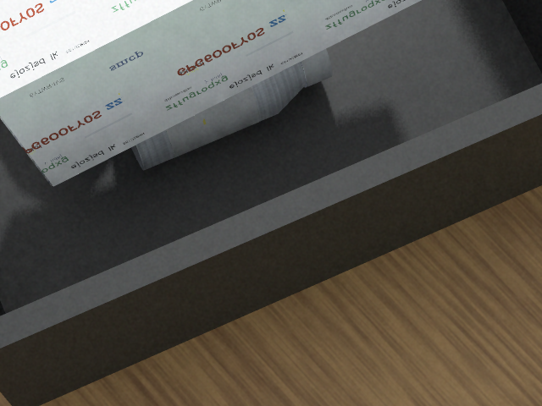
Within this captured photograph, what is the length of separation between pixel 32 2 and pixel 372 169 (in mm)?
150

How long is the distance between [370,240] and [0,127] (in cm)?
18.6

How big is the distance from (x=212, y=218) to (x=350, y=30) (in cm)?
12.3

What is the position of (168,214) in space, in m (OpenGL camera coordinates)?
(-0.048, -0.005, -0.747)

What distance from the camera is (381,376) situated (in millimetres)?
728

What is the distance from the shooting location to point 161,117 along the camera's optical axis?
2.201 ft

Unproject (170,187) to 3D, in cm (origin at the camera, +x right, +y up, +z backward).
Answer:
(-4.7, 0.7, -75.1)

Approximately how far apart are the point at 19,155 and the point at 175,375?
12.8 cm

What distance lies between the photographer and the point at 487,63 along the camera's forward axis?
0.771 m

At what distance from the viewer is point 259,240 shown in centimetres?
62.9

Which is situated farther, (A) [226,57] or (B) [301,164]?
(B) [301,164]

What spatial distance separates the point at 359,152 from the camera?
0.757 metres

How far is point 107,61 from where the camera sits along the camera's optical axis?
0.629 metres

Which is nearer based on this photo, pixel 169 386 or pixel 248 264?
pixel 248 264

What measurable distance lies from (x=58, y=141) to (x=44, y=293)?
0.105 meters

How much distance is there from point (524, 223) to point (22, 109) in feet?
0.822

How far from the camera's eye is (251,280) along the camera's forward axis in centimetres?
68.2

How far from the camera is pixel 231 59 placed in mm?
659

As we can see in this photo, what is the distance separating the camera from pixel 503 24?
77.7cm

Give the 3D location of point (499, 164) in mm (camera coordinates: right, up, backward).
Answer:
(97, 16, -683)
